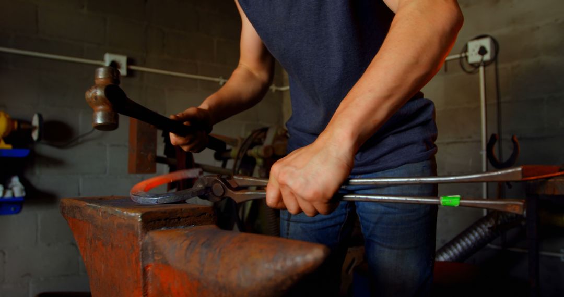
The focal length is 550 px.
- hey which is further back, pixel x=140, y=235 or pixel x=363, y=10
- Pixel x=363, y=10 is the more distant one.
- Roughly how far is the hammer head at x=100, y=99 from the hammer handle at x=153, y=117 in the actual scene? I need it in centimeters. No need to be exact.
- roughly 11 cm
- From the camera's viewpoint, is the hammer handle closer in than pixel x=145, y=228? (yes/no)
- No
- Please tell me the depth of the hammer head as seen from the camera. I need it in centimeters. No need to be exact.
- I'd say 102 cm.
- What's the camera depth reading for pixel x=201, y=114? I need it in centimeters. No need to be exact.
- About 122 cm.
